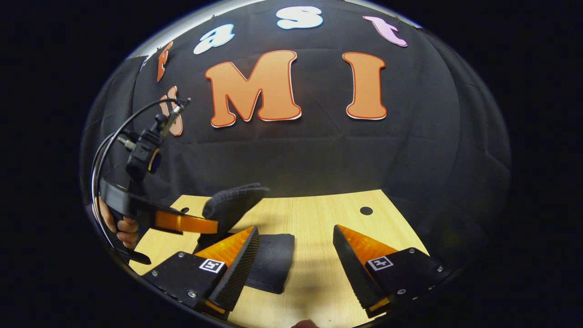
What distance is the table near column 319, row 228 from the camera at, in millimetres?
That's 439 millimeters.

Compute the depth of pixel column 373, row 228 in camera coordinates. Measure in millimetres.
Roughly 405 millimeters.

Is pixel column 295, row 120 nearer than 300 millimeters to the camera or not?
No.

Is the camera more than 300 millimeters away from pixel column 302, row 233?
Yes.

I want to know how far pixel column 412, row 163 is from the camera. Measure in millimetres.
It's roughly 512 millimeters from the lens.

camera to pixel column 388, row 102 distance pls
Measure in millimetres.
Looks like 391 millimeters.

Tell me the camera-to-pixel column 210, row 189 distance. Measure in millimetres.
672 millimeters.

